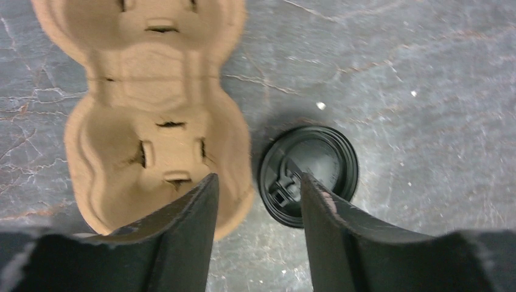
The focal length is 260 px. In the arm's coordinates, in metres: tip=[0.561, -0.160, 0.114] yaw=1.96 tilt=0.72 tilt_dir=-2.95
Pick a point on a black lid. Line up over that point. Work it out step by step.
Black lid: at (312, 150)
Going straight down, the gripper lands at: (253, 170)
Error right in the picture ≈ 0.061 m
Error up in the picture ≈ 0.000 m
Picture right, in the arm's axes = (cos(yaw), sin(yaw)) = (cos(1.96), sin(1.96)) = (-0.379, 0.925)
Picture up, in the arm's axes = (-sin(yaw), cos(yaw)) = (-0.925, -0.379)
Move = error right * picture right + error up * picture up = 0.061 * (-0.379, 0.925) + 0.000 * (-0.925, -0.379) = (-0.023, 0.056) m
Goal = tip + move = (0.561, -0.160) + (-0.023, 0.056) = (0.538, -0.104) m
Distance to move = sqrt((-0.023)^2 + 0.056^2) = 0.061 m
Lined up to begin with (within 0.02 m)? 0.061 >= 0.02, so no
